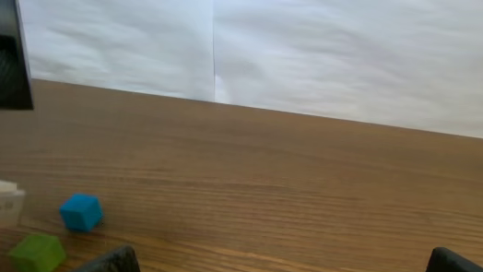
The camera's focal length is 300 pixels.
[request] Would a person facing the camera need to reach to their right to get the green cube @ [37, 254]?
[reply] Yes.
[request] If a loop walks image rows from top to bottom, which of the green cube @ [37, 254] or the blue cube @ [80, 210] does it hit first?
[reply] The blue cube.
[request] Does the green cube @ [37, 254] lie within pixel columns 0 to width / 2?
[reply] Yes.
